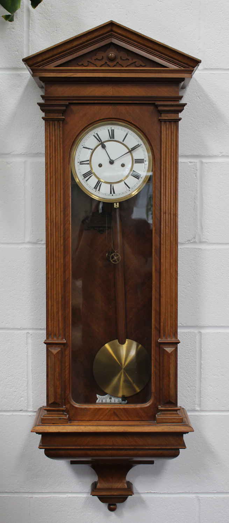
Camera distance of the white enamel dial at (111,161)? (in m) 1.050
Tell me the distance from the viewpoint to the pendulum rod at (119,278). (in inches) 43.0
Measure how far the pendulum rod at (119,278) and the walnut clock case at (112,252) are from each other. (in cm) 6.6
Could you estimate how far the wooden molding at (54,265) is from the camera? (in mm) 1042
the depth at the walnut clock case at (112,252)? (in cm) 108.1
